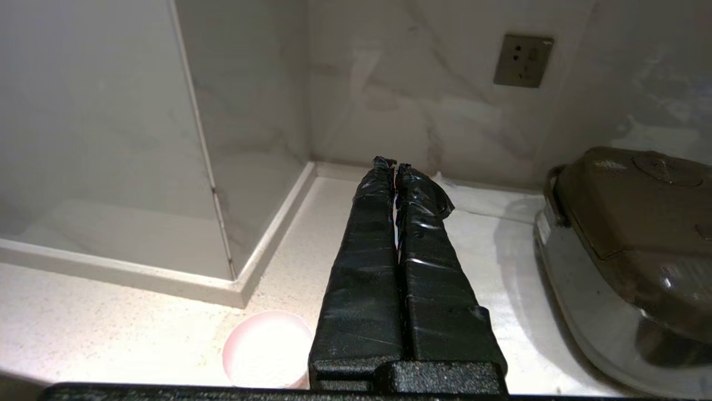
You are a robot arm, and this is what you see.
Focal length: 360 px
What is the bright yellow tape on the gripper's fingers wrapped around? The tape is black, not yellow.
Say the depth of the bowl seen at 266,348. Estimated at 491 millimeters.
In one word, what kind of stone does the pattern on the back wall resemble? Marble
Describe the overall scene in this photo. A gripper with two fingers wrapped in shiny black tape reaches over a pale countertop. A small round pinkish-white object sits to its left, and a rounded appliance with a brown lid stands on the right. Behind them are glossy, veined walls, one of which has a power socket.
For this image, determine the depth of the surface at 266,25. I'd estimate 540 millimeters.
